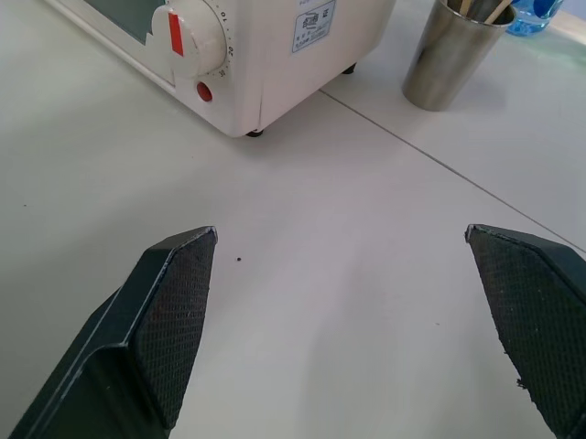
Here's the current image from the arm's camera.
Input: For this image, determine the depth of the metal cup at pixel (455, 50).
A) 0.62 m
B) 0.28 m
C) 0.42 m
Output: B) 0.28 m
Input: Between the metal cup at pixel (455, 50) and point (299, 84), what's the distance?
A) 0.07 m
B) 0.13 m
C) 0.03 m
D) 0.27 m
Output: B) 0.13 m
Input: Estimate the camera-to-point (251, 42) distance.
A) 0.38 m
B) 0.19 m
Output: B) 0.19 m
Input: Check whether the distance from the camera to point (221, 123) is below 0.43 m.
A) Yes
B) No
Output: A) Yes
